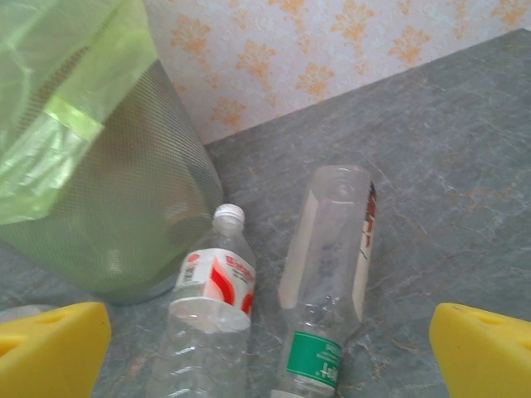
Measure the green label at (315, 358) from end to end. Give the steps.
True span ≈ 3.4 cm
Edge pixels: (291, 350), (339, 366)
Span in the image = sqrt((339 - 291)^2 + (366 - 350)^2) = 51 px
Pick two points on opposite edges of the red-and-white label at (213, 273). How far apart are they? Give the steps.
True span ≈ 6.7 cm
Edge pixels: (183, 262), (253, 288)
Span in the image = sqrt((253 - 183)^2 + (288 - 262)^2) = 75 px
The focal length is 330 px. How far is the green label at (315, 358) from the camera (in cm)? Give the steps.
Depth = focal length * true span / span in the image = 330 * 3.4 / 51 = 22.0 cm
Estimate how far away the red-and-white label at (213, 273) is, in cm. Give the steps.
Depth = focal length * true span / span in the image = 330 * 6.7 / 75 = 29.5 cm
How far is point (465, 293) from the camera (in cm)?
25.0
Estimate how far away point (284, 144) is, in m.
0.47
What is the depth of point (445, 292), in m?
0.26
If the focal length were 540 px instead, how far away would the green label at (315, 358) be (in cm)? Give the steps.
Depth = focal length * true span / span in the image = 540 * 3.4 / 51 = 36.0 cm
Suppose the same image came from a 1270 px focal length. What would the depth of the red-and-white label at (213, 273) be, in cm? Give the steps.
Depth = focal length * true span / span in the image = 1270 * 6.7 / 75 = 113.5 cm
